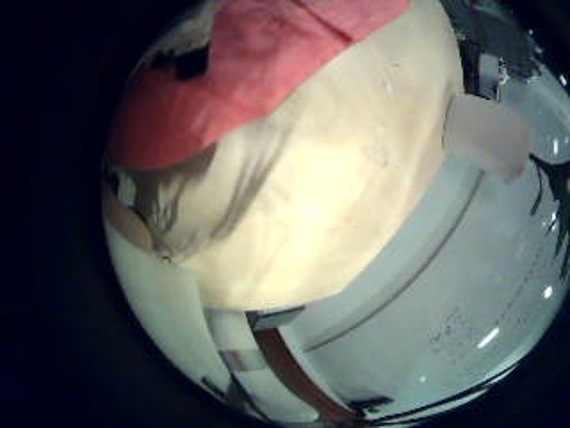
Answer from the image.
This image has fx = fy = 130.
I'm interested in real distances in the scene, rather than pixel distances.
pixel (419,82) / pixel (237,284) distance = 37 centimetres
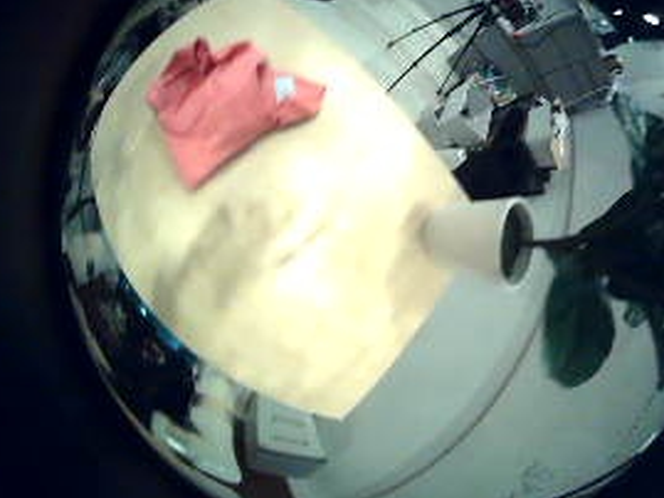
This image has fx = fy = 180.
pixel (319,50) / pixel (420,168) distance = 40 centimetres
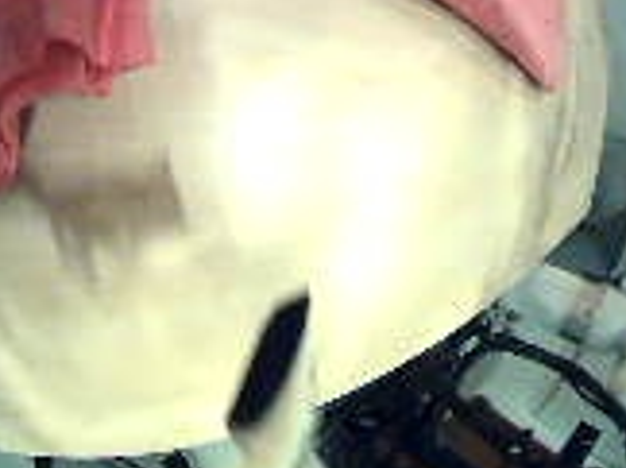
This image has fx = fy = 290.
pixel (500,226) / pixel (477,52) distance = 17 centimetres
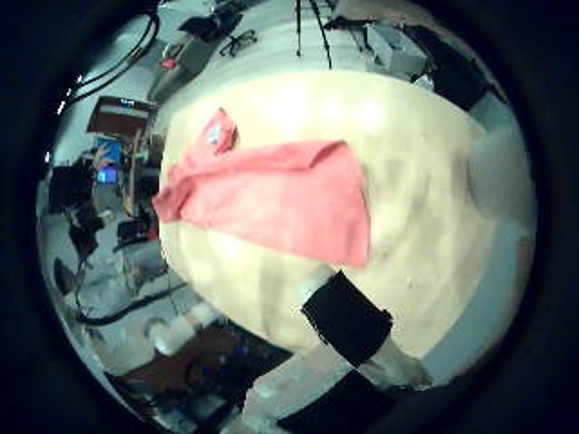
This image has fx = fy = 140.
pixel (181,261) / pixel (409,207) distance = 75 centimetres
